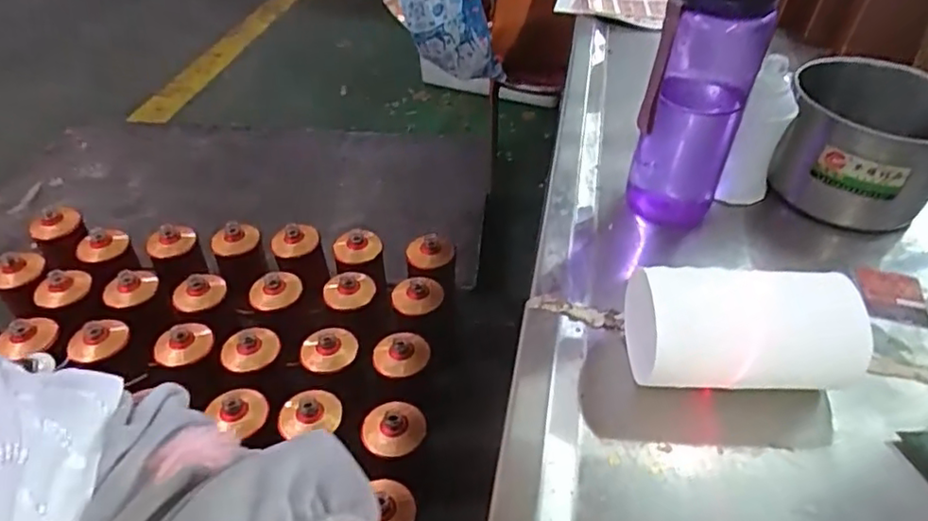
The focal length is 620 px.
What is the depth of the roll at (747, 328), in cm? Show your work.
Endpoints: (623, 328), (872, 328)
Actual span: about 15.5 cm
Span in the image = 872 - 623 = 249 px
Distance = focal length * actual span / span in the image = 620 * 15.5 / 249 = 38.6 cm
